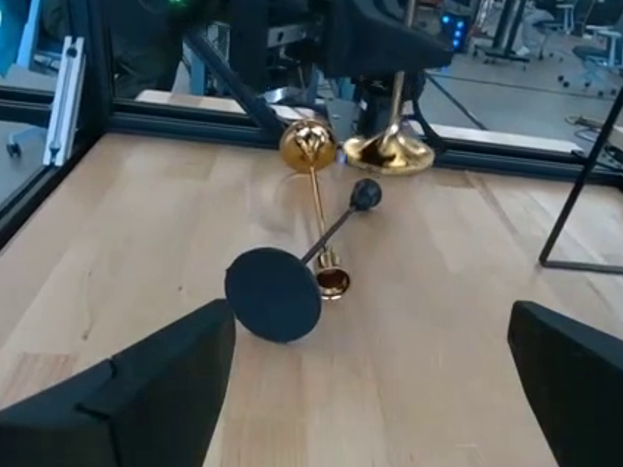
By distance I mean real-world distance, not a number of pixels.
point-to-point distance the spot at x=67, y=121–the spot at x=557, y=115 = 459.0 centimeters
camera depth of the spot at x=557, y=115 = 425.0 centimeters
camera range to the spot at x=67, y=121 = 52.3 centimeters
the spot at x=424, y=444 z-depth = 27.6 centimeters
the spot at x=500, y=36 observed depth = 542.1 centimeters
